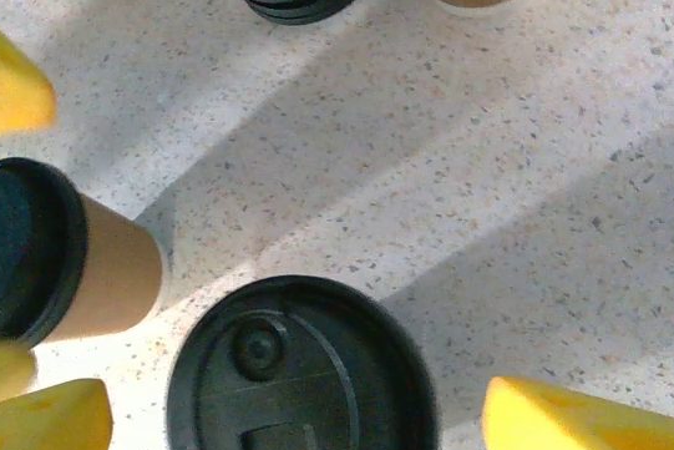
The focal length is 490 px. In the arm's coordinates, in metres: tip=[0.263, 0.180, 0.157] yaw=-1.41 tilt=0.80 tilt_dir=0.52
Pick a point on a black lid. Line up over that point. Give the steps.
Black lid: at (302, 406)
Spot straight below the gripper: (351, 389)
Gap right in the image ≈ -0.014 m
Gap up in the image ≈ -0.006 m
Image right, in the arm's axes = (cos(yaw), sin(yaw)) = (cos(-1.41), sin(-1.41)) = (0.160, -0.987)
Image up, in the arm's axes = (-sin(yaw), cos(yaw)) = (0.987, 0.160)
Move = gap right × image right + gap up × image up = -0.014 × (0.160, -0.987) + (-0.006) × (0.987, 0.160) = (-0.008, 0.013) m
Goal = tip + move = (0.263, 0.180) + (-0.008, 0.013) = (0.255, 0.193) m
Distance to move = √((-0.008)² + 0.013²) = 0.015 m
Lined up before the move (within 0.02 m)? 0.015 < 0.02, so yes
